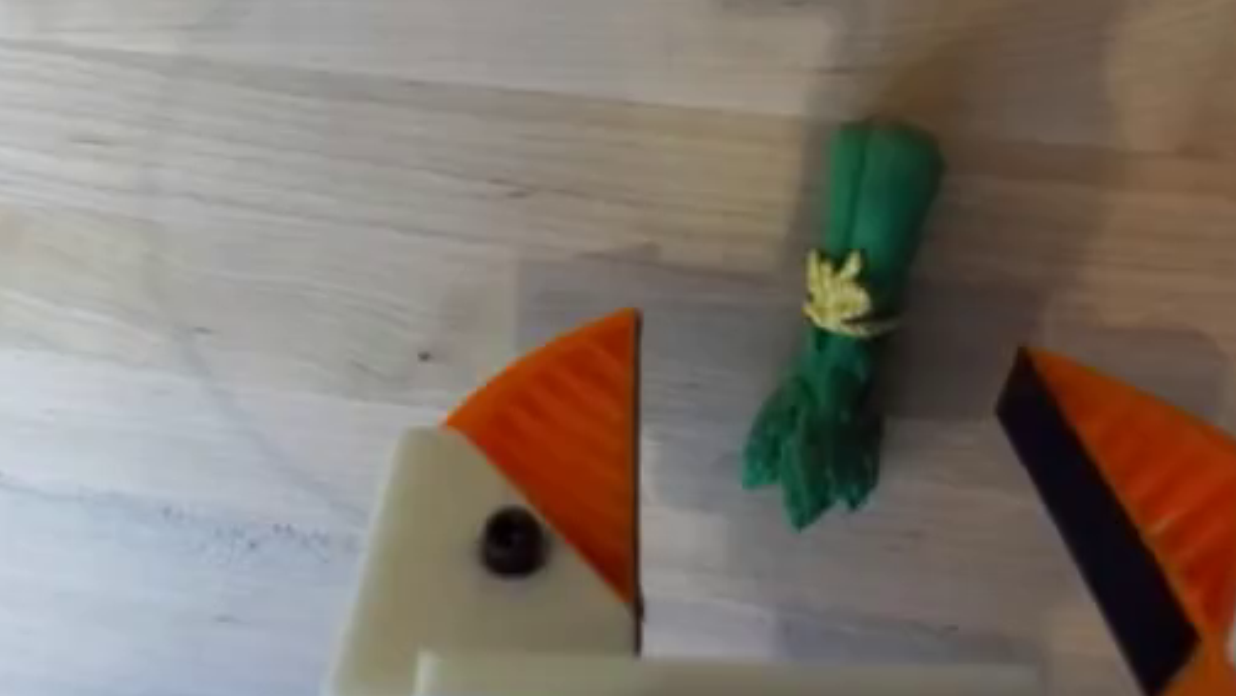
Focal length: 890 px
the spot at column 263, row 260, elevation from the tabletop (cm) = 0
